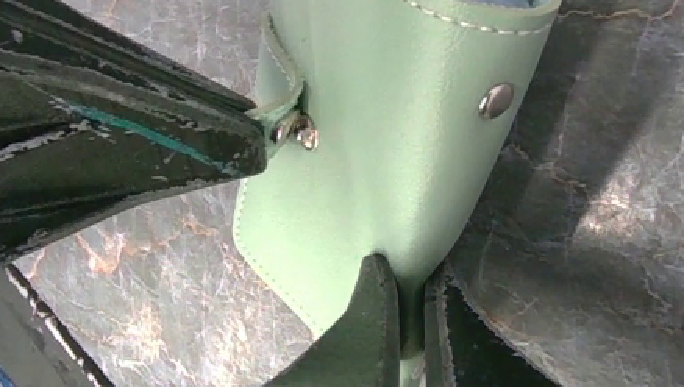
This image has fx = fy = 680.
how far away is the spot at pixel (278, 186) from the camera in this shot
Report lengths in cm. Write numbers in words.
Seventeen centimetres.
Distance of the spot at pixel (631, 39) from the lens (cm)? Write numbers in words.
Twelve centimetres.
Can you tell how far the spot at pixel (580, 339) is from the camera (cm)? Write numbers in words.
Fourteen centimetres.
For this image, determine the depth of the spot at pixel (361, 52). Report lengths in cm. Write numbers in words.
Twelve centimetres.
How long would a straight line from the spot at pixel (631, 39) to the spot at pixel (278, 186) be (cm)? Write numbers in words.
Nine centimetres.
